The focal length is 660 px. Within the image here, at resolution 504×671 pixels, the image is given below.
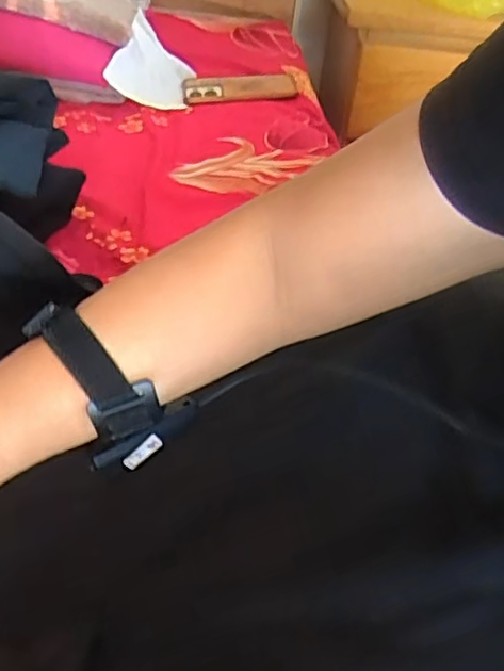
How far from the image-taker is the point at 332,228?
0.316 metres

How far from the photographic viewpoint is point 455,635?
0.338m

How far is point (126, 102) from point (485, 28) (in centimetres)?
58.5

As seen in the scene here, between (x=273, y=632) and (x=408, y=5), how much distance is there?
0.967 m

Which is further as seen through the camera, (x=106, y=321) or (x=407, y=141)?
(x=106, y=321)

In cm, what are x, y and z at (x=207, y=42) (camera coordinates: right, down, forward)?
(-7.5, -48.9, 106.9)

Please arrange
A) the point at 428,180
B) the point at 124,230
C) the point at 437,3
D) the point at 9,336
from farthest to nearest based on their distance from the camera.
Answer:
1. the point at 437,3
2. the point at 124,230
3. the point at 9,336
4. the point at 428,180

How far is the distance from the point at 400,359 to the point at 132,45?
0.615 metres

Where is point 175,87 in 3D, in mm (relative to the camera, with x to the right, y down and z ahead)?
(-110, -356, 925)

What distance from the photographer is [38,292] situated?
0.491 m

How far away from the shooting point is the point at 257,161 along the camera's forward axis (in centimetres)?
76.6

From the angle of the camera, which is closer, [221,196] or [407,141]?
[407,141]

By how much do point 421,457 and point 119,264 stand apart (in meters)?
0.334

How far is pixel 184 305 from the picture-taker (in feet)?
1.116

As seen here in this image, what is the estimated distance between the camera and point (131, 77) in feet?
2.886

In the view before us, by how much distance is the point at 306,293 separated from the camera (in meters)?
0.337

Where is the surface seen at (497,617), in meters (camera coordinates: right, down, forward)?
(0.128, 0.146, 0.347)

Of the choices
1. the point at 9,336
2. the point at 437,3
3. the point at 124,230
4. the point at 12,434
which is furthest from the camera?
the point at 437,3

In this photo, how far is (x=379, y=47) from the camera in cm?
101.2

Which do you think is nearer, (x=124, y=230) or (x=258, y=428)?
(x=258, y=428)

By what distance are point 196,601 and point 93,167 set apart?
0.556m

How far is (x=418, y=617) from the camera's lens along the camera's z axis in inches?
13.53

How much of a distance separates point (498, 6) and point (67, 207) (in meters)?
0.781
